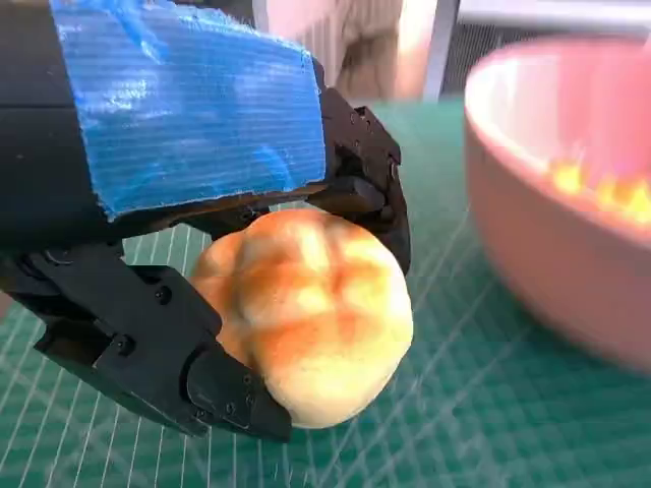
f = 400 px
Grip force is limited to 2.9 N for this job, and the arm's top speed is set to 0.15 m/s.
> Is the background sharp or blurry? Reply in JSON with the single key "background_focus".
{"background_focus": "blurry"}
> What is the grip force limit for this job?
2.9 N
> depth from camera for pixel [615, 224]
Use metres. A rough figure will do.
0.12 m
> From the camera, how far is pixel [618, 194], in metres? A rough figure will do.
0.23 m
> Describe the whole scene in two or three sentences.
A black gripper with blue tape on it holds a round, golden-brown bread roll above a green surface marked with pale lines. A pink bowl stands on the right, with something yellow-orange visible inside it. The background is blurred.
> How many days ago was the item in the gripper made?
Can't tell from the photo.
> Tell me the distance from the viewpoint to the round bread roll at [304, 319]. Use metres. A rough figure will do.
0.11 m
